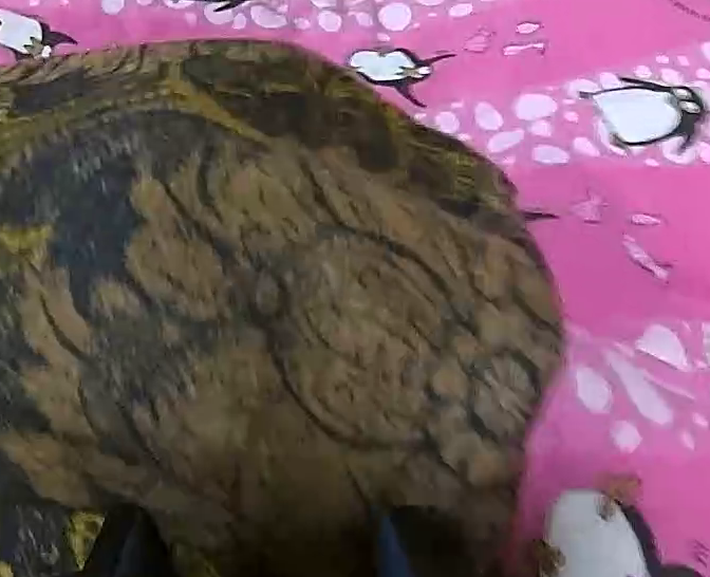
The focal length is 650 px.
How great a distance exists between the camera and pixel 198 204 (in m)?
0.110

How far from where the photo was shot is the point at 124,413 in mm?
97

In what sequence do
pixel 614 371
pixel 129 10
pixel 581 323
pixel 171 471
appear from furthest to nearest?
1. pixel 129 10
2. pixel 581 323
3. pixel 614 371
4. pixel 171 471

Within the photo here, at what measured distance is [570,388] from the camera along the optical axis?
0.450ft

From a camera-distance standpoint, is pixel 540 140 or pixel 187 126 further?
pixel 540 140

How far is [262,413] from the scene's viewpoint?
0.336 feet

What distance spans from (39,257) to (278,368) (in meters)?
0.044

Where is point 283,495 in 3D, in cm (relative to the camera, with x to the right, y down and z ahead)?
(-1.1, 3.4, 10.4)

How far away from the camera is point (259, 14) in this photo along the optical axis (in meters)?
0.322

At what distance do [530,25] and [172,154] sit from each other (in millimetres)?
250

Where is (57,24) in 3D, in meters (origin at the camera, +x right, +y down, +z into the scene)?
(-0.147, -0.140, 0.290)

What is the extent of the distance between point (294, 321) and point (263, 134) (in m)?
0.042

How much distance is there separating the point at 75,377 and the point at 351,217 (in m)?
0.058

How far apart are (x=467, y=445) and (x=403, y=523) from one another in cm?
1.9

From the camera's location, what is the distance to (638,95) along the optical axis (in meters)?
0.253

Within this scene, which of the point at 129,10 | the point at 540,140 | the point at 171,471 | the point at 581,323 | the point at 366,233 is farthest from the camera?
the point at 129,10

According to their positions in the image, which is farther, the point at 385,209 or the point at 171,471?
the point at 385,209

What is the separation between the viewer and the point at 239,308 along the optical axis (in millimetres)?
104

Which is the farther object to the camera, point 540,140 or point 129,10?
point 129,10

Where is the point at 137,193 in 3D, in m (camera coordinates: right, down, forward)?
(-0.037, -0.017, 0.107)

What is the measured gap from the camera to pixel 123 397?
97 mm

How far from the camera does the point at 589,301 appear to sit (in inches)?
7.69

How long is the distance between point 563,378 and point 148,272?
0.090m
